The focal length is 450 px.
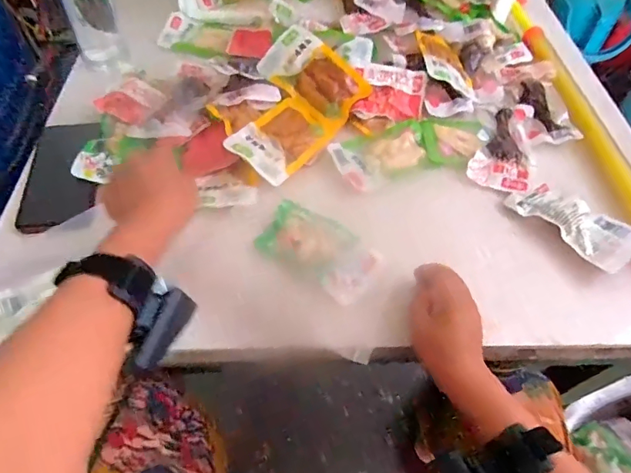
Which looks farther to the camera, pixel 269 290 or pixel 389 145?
pixel 389 145

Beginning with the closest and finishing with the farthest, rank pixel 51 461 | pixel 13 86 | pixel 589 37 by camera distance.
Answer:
pixel 51 461 → pixel 13 86 → pixel 589 37

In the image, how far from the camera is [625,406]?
76.2 centimetres

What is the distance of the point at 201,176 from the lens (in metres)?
0.529

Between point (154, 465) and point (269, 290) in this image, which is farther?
point (269, 290)

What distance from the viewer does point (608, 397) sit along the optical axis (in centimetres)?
70.7

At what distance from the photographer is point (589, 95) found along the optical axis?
2.155ft

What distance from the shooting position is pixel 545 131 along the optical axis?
60.7 cm

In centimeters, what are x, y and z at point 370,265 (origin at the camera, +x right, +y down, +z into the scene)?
(5.7, 3.0, 47.1)

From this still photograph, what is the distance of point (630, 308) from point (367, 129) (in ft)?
1.171

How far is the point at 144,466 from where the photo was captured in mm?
391

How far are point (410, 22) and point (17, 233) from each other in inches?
24.43

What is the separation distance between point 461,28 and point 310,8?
244 millimetres

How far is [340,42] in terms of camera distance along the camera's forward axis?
611 mm

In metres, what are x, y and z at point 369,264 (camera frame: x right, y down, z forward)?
(0.056, 0.029, 0.472)

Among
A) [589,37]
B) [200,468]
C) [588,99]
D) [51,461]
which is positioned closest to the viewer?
[51,461]

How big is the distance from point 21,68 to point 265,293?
2.567 feet

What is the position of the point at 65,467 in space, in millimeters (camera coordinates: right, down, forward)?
(-131, 121, 234)

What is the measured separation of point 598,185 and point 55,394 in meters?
0.606

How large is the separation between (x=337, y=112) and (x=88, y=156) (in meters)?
0.310

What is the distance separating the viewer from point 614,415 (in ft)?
2.497

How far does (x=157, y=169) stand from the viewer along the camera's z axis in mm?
405
